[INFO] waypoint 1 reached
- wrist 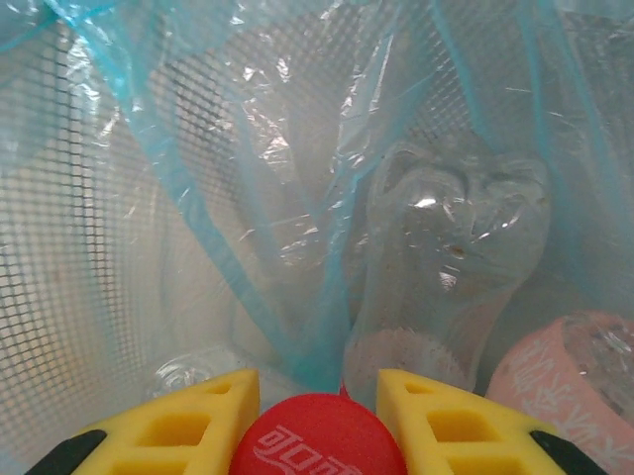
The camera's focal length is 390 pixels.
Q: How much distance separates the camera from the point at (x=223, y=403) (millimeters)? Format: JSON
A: {"answer_mm": 73}
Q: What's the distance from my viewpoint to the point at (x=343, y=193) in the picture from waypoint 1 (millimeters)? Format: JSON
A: {"answer_mm": 159}
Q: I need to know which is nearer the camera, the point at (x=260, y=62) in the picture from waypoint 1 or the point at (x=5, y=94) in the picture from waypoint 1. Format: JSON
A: {"answer": "point at (x=5, y=94) in the picture from waypoint 1"}
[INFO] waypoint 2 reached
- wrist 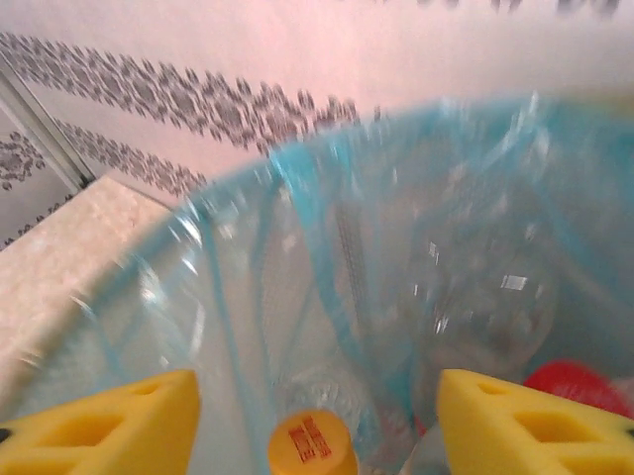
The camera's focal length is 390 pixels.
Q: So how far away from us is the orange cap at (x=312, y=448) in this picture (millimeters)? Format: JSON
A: {"answer_mm": 133}
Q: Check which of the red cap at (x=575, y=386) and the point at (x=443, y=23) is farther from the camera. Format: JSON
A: {"answer": "point at (x=443, y=23)"}
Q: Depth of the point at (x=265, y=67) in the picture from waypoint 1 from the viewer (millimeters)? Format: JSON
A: {"answer_mm": 128}
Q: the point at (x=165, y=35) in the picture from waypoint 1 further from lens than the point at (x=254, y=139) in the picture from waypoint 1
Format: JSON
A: {"answer": false}
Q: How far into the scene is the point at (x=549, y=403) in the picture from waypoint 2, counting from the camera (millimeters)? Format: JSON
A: {"answer_mm": 72}
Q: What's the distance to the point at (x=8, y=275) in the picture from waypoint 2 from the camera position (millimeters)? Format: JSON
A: {"answer_mm": 542}
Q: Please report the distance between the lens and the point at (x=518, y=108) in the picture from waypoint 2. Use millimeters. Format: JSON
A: {"answer_mm": 137}
